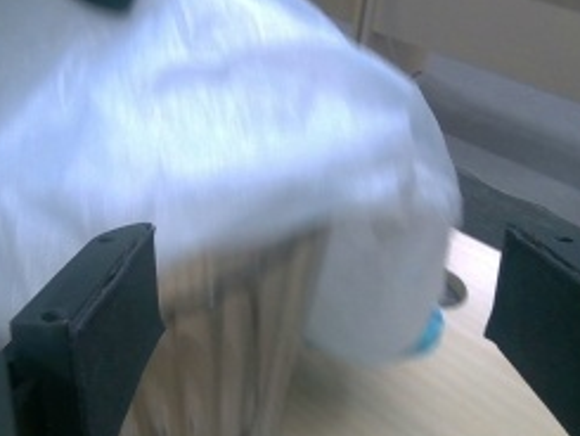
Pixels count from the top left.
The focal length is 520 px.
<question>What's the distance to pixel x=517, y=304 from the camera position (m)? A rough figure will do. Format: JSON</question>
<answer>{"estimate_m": 0.08}</answer>
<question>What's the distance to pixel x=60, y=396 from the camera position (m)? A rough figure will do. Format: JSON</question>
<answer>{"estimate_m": 0.06}</answer>
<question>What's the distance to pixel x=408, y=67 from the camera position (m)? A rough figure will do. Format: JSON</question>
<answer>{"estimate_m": 2.15}</answer>
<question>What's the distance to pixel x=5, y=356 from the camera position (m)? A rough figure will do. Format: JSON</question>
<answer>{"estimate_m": 0.06}</answer>
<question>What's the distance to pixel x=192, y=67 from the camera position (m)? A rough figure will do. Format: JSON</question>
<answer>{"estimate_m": 0.15}</answer>
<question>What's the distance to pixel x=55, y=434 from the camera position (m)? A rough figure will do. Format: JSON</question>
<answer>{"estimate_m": 0.07}</answer>
